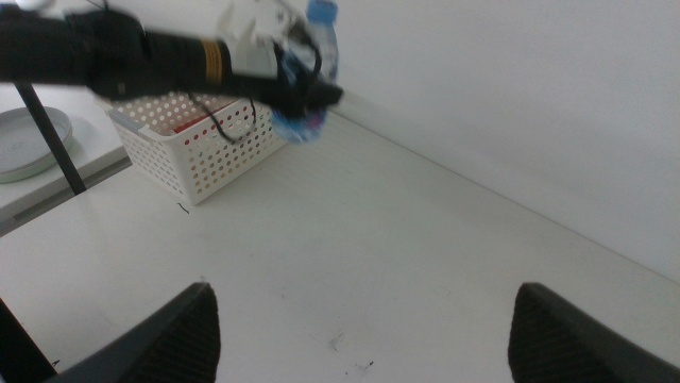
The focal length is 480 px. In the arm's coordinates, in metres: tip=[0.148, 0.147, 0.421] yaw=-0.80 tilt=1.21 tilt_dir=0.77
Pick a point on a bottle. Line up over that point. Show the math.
Bottle: at (309, 64)
Spot straight below the gripper: below the image
Gap right in the image ≈ -0.037 m
Gap up in the image ≈ 0.374 m
Image right, in the arm's axes = (cos(yaw), sin(yaw)) = (cos(-0.80), sin(-0.80)) = (0.697, -0.717)
Image up, in the arm's axes = (-sin(yaw), cos(yaw)) = (0.717, 0.697)
Move = gap right · image right + gap up · image up = -0.037 · (0.697, -0.717) + 0.374 · (0.717, 0.697) = (0.242, 0.287) m
Target = tip + move = (0.148, 0.147) + (0.242, 0.287) = (0.390, 0.434) m
Length of the move = √(0.242² + 0.287²) = 0.375 m
Lined up before moving (within 0.02 m)? 0.375 ≥ 0.02, so no
